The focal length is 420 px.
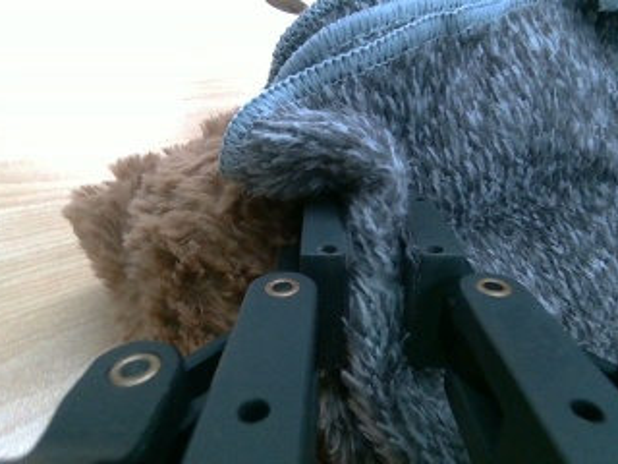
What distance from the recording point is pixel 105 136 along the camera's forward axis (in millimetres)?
241

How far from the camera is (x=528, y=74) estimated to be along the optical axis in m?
0.139

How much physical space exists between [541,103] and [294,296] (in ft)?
0.390

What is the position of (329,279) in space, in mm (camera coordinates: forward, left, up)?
(82, -4, -9)

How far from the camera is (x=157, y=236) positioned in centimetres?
11.3

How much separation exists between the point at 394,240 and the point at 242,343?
0.043 m

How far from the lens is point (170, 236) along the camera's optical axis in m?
0.111

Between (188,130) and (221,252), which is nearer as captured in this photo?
(221,252)

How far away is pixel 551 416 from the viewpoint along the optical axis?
47 mm

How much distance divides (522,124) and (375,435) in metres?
0.110

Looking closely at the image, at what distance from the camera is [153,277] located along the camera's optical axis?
117mm

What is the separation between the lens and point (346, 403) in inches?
3.33

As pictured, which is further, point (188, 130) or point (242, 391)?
point (188, 130)

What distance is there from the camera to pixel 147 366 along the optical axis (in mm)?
63

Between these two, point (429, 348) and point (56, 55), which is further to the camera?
point (56, 55)

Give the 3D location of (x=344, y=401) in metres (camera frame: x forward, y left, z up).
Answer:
(0.085, -0.007, -0.034)

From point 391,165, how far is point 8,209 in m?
0.183

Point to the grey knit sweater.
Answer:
[526,165]
